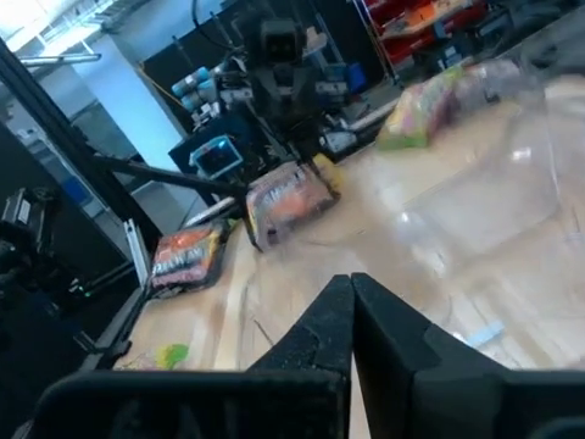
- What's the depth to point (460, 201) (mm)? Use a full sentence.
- The depth of point (460, 201) is 413 mm.
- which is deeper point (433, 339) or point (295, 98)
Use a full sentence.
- Comparing point (295, 98) and point (433, 339), the more distant object is point (295, 98).
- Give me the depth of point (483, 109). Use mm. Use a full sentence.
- The photo places point (483, 109) at a depth of 570 mm.
